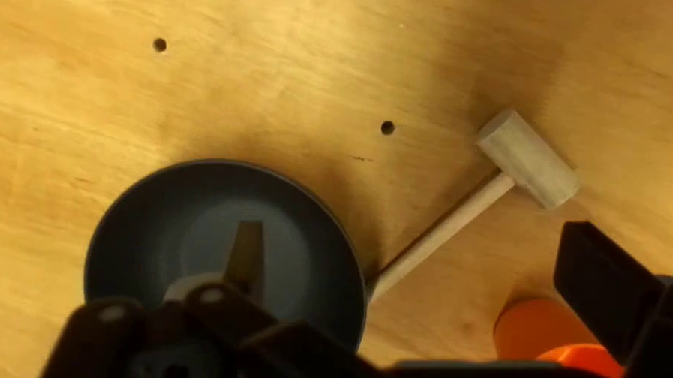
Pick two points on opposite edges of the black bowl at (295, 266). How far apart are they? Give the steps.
Real size ~ 15.5 cm
Edge pixels: (102, 220), (358, 267)
Size in pixels = sqrt((358 - 102)**2 + (267 - 220)**2) = 260 px
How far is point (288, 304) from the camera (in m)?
0.395
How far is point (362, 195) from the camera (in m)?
0.373
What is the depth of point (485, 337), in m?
0.388
